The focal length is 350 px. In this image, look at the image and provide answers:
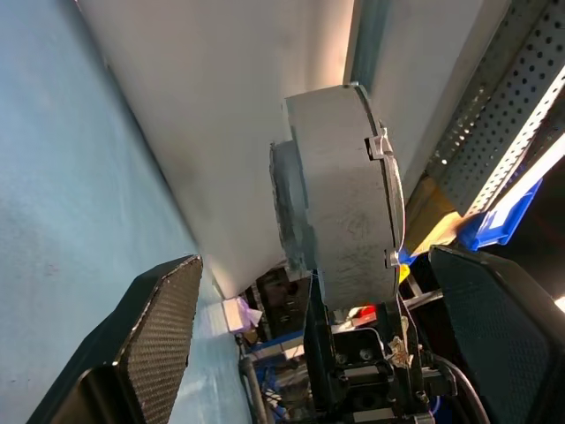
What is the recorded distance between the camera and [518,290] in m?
0.070

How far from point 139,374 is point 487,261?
7.9 centimetres

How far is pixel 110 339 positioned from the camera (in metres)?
0.063

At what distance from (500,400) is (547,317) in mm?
23

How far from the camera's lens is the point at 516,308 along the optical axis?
67mm

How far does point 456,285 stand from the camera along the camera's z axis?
0.092 m

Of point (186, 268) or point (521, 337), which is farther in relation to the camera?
point (186, 268)

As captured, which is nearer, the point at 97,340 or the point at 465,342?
the point at 97,340

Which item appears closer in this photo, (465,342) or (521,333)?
(521,333)

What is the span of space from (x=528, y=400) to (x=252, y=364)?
897 millimetres

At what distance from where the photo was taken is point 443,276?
4.00 inches

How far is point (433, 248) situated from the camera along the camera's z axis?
4.29 inches

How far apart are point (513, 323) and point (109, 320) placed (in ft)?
0.260

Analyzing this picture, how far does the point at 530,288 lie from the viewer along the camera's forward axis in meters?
0.072

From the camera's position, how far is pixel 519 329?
2.59 inches

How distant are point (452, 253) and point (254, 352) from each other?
90.8cm

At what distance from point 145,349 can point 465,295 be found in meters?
0.075

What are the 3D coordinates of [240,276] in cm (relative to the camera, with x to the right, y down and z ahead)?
(-10.4, 15.8, 86.6)

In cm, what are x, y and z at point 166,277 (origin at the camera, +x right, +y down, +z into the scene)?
(-2.7, 1.5, 8.0)

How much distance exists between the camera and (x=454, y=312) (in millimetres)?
96

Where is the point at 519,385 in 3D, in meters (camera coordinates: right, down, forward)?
(0.045, 0.033, 0.066)
